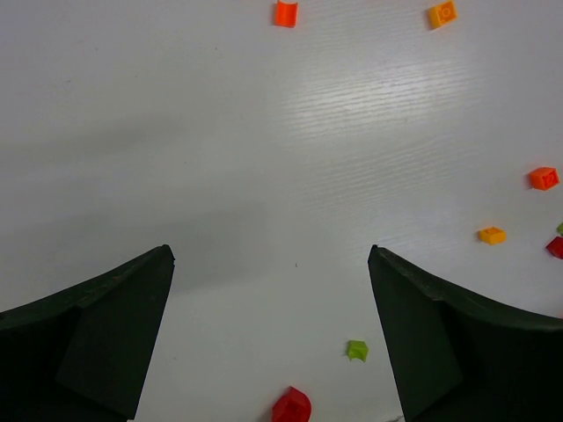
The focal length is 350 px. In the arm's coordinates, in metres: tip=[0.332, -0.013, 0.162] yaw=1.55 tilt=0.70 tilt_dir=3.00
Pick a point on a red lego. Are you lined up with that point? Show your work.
Red lego: pixel (292, 408)
Spot straight below the gripper: (259, 201)
Offset right in the picture ≈ 0.027 m
Offset up in the picture ≈ -0.210 m
Picture right, in the arm's axes = (cos(yaw), sin(yaw)) = (cos(1.55), sin(1.55)) = (0.021, 1.000)
Picture up, in the arm's axes = (-sin(yaw), cos(yaw)) = (-1.000, 0.021)
Move = offset right * picture right + offset up * picture up = 0.027 * (0.021, 1.000) + (-0.210) * (-1.000, 0.021) = (0.211, 0.023) m
Goal = tip + move = (0.332, -0.013) + (0.211, 0.023) = (0.543, 0.010) m
Length of the move = sqrt(0.211^2 + 0.023^2) = 0.212 m
Lined up (within 0.02 m)? 0.212 >= 0.02, so no
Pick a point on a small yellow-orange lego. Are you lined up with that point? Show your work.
Small yellow-orange lego: pixel (493, 236)
Spot straight below the gripper: (259, 201)
Offset right in the picture ≈ 0.219 m
Offset up in the picture ≈ -0.038 m
Picture right, in the arm's axes = (cos(yaw), sin(yaw)) = (cos(1.55), sin(1.55)) = (0.021, 1.000)
Picture up, in the arm's axes = (-sin(yaw), cos(yaw)) = (-1.000, 0.021)
Move = offset right * picture right + offset up * picture up = 0.219 * (0.021, 1.000) + (-0.038) * (-1.000, 0.021) = (0.043, 0.218) m
Goal = tip + move = (0.332, -0.013) + (0.043, 0.218) = (0.375, 0.205) m
Length of the move = sqrt(0.043^2 + 0.218^2) = 0.222 m
Lined up (within 0.02 m)? 0.222 >= 0.02, so no
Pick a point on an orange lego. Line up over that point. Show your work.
Orange lego: pixel (544, 178)
Spot straight below the gripper: (259, 201)
Offset right in the picture ≈ 0.264 m
Offset up in the picture ≈ 0.015 m
Picture right, in the arm's axes = (cos(yaw), sin(yaw)) = (cos(1.55), sin(1.55)) = (0.021, 1.000)
Picture up, in the arm's axes = (-sin(yaw), cos(yaw)) = (-1.000, 0.021)
Move = offset right * picture right + offset up * picture up = 0.264 * (0.021, 1.000) + 0.015 * (-1.000, 0.021) = (-0.009, 0.264) m
Goal = tip + move = (0.332, -0.013) + (-0.009, 0.264) = (0.323, 0.251) m
Length of the move = sqrt((-0.009)^2 + 0.264^2) = 0.264 m
Already lined up (within 0.02 m)? 0.264 >= 0.02, so no
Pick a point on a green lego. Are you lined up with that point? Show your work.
Green lego: pixel (358, 349)
Spot straight below the gripper: (259, 201)
Offset right in the picture ≈ 0.094 m
Offset up in the picture ≈ -0.151 m
Picture right, in the arm's axes = (cos(yaw), sin(yaw)) = (cos(1.55), sin(1.55)) = (0.021, 1.000)
Picture up, in the arm's axes = (-sin(yaw), cos(yaw)) = (-1.000, 0.021)
Move = offset right * picture right + offset up * picture up = 0.094 * (0.021, 1.000) + (-0.151) * (-1.000, 0.021) = (0.153, 0.091) m
Goal = tip + move = (0.332, -0.013) + (0.153, 0.091) = (0.485, 0.078) m
Length of the move = sqrt(0.153^2 + 0.091^2) = 0.178 m
Lined up (within 0.02 m)? 0.178 >= 0.02, so no
